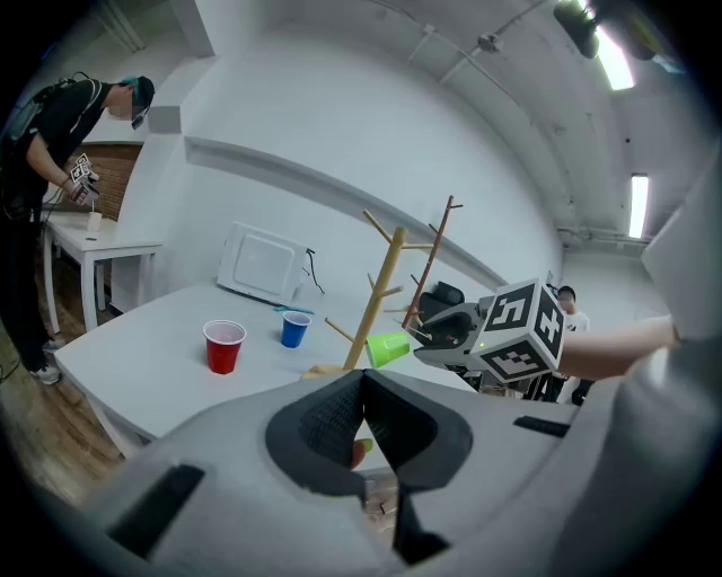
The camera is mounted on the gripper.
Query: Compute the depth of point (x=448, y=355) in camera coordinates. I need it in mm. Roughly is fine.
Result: 200 mm
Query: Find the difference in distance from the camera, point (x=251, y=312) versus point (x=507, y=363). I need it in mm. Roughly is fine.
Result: 362 mm
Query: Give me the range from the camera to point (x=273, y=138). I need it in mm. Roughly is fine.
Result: 813 mm
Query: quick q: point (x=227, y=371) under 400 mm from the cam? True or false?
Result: True
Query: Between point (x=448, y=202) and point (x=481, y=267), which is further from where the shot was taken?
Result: Point (x=481, y=267)
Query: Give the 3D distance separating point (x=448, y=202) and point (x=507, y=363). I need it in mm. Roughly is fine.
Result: 1277 mm
